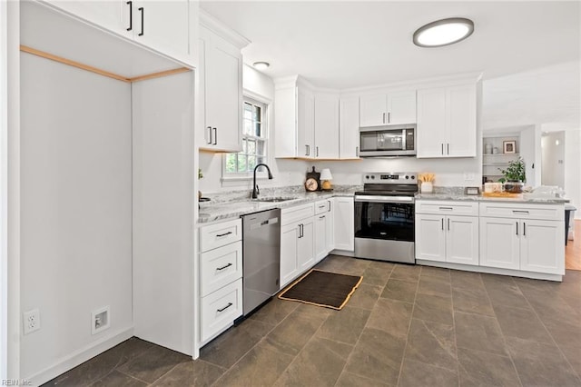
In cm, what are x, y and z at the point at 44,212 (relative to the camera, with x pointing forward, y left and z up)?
(171, 134, -10)

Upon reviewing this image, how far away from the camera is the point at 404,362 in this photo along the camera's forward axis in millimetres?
1940

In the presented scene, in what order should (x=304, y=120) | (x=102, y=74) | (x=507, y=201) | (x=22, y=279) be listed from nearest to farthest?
1. (x=22, y=279)
2. (x=102, y=74)
3. (x=507, y=201)
4. (x=304, y=120)

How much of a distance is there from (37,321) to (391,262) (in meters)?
3.58

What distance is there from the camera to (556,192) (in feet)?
12.2

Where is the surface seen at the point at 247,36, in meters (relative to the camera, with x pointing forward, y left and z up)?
(2.82, 0.39, 1.40)

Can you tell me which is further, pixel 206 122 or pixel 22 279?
pixel 206 122

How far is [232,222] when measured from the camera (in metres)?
2.27

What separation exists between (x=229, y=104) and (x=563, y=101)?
6.09m

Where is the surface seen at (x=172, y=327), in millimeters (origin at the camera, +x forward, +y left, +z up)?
(2066, 778, -879)

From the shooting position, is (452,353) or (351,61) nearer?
(452,353)

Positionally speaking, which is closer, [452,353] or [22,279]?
[22,279]

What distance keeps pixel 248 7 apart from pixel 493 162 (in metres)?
9.33

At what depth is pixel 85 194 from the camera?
1.92 metres

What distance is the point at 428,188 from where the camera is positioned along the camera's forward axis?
14.2 ft

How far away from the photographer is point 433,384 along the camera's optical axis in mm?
1730

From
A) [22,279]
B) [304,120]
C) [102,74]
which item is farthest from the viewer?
[304,120]

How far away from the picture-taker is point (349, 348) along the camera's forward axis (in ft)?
6.87

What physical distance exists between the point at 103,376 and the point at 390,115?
4.19 meters

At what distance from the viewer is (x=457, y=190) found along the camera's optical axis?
436cm

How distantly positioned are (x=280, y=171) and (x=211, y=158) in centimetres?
136

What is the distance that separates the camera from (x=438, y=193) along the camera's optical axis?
4371 mm

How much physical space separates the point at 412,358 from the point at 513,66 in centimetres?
351
